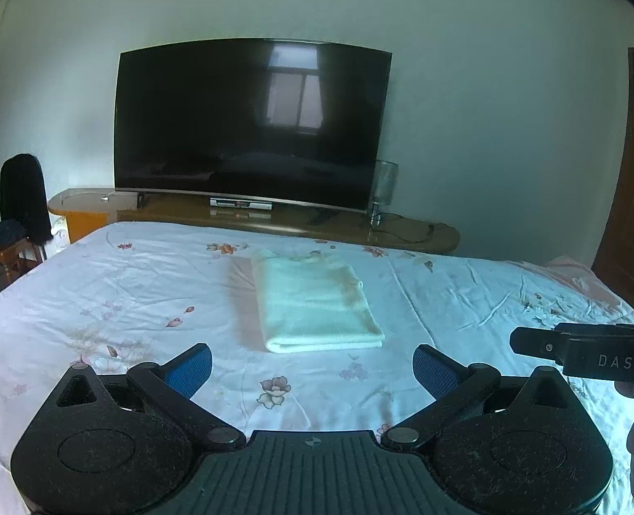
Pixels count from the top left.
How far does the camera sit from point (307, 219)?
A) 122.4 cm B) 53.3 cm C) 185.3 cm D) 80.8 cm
A
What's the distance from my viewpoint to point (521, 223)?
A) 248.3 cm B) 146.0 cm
B
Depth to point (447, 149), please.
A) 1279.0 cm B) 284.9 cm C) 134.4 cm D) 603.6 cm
C
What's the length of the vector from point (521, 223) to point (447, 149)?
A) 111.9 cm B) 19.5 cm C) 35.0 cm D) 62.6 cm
D
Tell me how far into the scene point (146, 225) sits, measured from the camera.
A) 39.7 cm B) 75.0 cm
B
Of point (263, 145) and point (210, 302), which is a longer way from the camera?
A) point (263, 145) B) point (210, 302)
A
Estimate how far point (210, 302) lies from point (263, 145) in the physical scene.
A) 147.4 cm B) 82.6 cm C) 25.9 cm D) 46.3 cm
B
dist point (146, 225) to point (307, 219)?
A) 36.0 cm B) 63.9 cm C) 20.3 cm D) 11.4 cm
B
